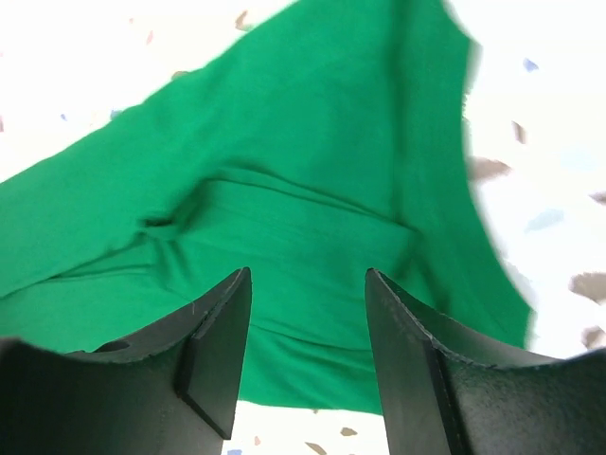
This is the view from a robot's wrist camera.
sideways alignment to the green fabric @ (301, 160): 0.004 m to the left
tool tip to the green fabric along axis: 0.086 m
